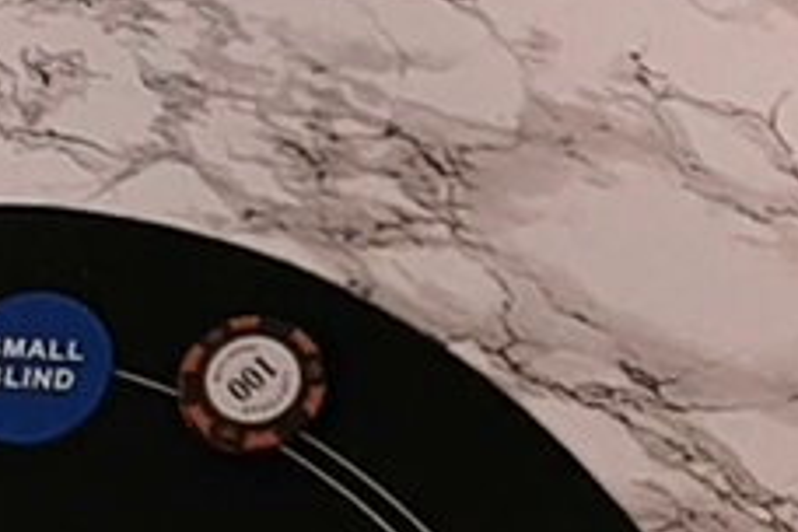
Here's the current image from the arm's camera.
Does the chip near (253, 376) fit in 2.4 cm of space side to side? nope
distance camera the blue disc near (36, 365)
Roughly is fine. Roughly 35 cm from the viewpoint.
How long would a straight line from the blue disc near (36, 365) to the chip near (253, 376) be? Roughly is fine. It's about 7 cm.
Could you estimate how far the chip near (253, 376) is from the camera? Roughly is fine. Looks like 33 cm.
